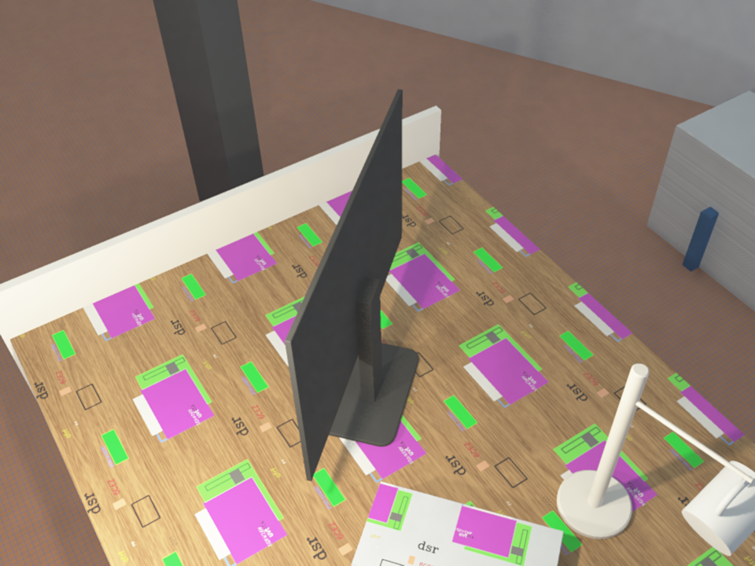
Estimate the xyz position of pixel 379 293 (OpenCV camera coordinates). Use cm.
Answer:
(0.3, 1.7, 139.4)

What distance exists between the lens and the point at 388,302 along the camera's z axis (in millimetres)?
1714

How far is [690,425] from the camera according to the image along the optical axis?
1504 mm

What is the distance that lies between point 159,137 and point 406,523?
2276 mm

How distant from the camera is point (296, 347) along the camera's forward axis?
1.069 meters

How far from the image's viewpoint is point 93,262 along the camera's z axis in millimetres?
1663

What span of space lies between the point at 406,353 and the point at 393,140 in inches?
16.75

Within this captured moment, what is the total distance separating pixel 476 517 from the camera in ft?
4.378

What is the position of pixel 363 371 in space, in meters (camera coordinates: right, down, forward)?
(-0.024, 0.154, 1.477)

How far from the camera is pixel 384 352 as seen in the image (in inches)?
63.59

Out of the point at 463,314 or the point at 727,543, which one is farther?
the point at 463,314

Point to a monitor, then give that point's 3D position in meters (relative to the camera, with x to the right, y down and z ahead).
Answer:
(354,315), at (-0.037, 0.052, 1.363)

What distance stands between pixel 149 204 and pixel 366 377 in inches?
67.75

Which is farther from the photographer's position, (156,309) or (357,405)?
(156,309)

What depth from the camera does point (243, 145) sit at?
8.016ft

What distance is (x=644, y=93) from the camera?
334.6 cm

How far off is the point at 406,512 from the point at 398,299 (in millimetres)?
502

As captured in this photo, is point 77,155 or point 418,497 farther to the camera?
point 77,155
